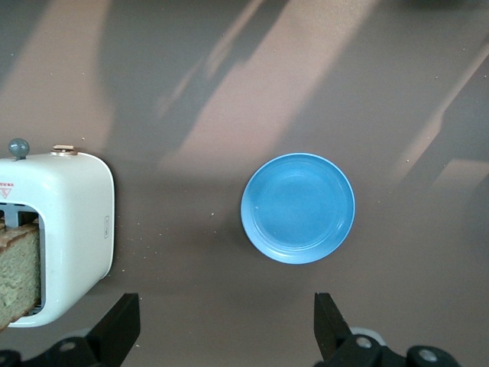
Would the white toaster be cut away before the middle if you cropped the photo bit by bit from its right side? no
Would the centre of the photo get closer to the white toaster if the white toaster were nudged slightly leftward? no
